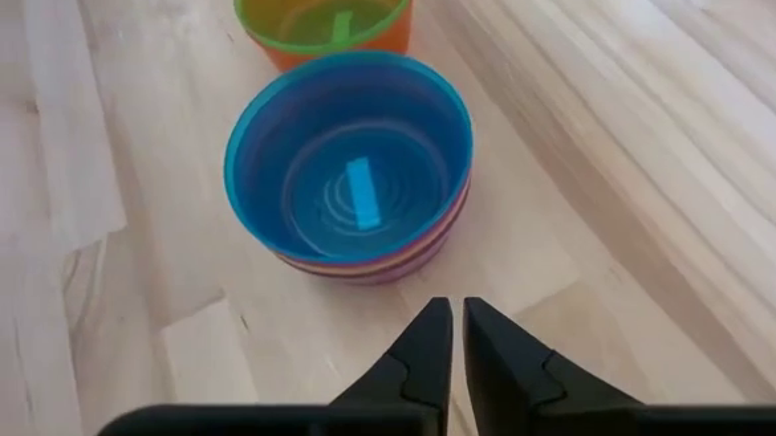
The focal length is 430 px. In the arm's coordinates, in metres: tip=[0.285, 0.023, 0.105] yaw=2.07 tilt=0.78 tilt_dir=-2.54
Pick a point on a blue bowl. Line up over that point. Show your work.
Blue bowl: pixel (349, 159)
Where the gripper would land: (467, 373)
Gap right in the image ≈ -0.063 m
Gap up in the image ≈ 0.115 m
Image right, in the arm's axes = (cos(yaw), sin(yaw)) = (cos(2.07), sin(2.07)) = (-0.479, 0.878)
Image up, in the arm's axes = (-sin(yaw), cos(yaw)) = (-0.878, -0.479)
Move = gap right · image right + gap up · image up = -0.063 · (-0.479, 0.878) + 0.115 · (-0.878, -0.479) = (-0.071, -0.110) m
New position = tip + move = (0.285, 0.023) + (-0.071, -0.110) = (0.214, -0.087) m
Distance to move = √((-0.071)² + (-0.110)²) = 0.131 m
Lined up to begin with (within 0.02 m)? 0.131 ≥ 0.02, so no
